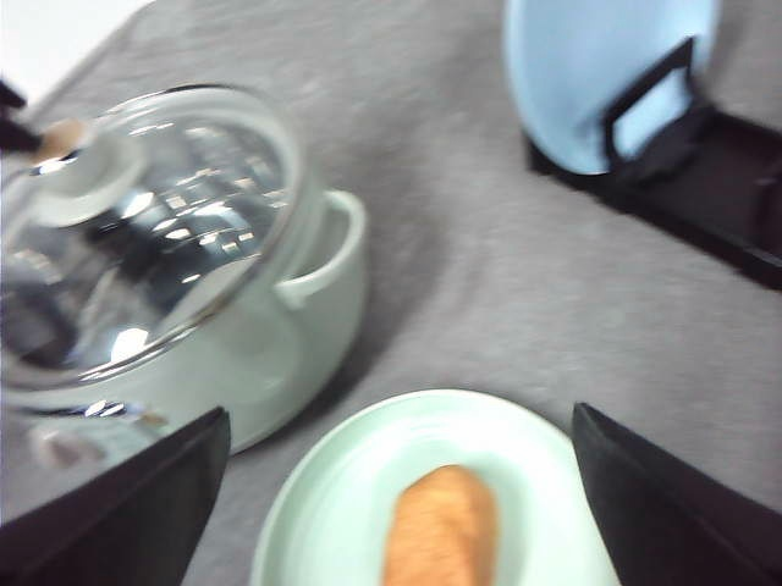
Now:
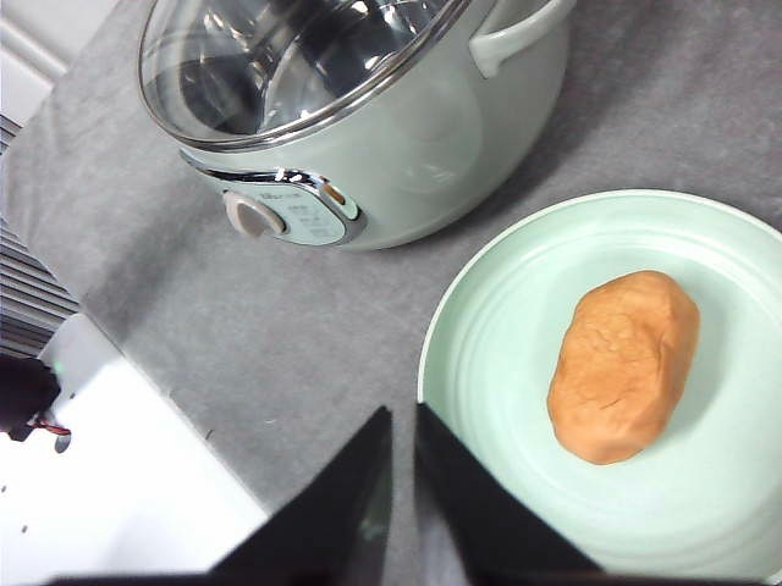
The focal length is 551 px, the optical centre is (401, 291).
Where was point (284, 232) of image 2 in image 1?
[100, 459]
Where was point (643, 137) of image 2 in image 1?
[435, 340]
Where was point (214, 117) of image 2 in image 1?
[24, 344]
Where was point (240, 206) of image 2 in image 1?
[50, 441]
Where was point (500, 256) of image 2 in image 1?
[326, 460]
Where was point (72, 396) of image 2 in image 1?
out of view
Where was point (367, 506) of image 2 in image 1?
on the gripper
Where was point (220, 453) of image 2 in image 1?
out of view
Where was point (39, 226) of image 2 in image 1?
out of view
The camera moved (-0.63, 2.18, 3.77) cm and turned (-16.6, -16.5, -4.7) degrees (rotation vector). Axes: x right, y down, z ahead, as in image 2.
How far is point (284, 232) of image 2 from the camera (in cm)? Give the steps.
In image 1: (100, 459)
Lens distortion: small
Corrected for the turn = (100, 459) rotated by (16.6, 16.5, 4.7) degrees = (285, 270)
Disparity in y = 270 − 232 = 38 px
Pixels from centre = 270 − 291 = -21 px
Depth = (focal length × move down − pixels from centre × move ahead) / disparity = (551 × 2.18 − (-21) × 3.77) / 38 = (1201.18 − (-79.17)) / 38 = 1280.35 / 38 = 33.7 cm
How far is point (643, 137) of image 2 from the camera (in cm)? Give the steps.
In image 1: (435, 340)
Lens distortion: small
Corrected for the turn = (435, 340) rotated by (16.6, 16.5, 4.7) degrees = (607, 186)
Disparity in y = 186 − 137 = 49 px
Pixels from centre = 186 − 291 = -105 px
Depth = (focal length × move down − pixels from centre × move ahead) / disparity = (551 × 2.18 − (-105) × 3.77) / 49 = (1201.18 − (-395.85)) / 49 = 1597.03 / 49 = 32.6 cm
